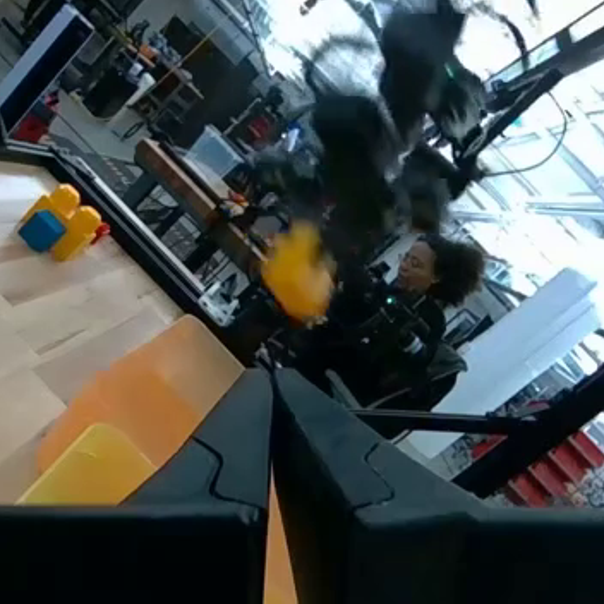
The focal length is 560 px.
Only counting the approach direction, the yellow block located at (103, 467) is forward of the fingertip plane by 0.154 m.
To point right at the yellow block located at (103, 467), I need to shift 0.075 m to the left and 0.132 m down.
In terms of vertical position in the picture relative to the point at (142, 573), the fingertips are further up.
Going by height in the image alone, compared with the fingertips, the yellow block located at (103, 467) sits lower.
